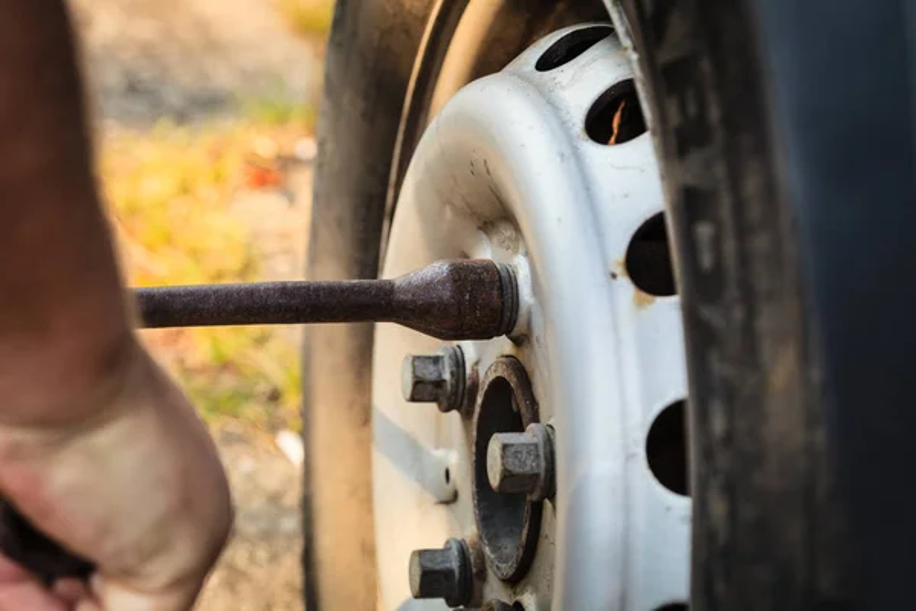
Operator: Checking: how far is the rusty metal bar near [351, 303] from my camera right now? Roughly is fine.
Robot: 78 centimeters.
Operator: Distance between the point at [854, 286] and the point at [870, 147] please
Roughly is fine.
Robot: 4 centimeters.
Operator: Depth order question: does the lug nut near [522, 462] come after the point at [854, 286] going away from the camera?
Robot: Yes.
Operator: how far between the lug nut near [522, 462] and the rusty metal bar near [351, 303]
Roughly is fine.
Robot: 10 centimeters.
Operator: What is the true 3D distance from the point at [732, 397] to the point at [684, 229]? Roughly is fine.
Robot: 5 centimeters.
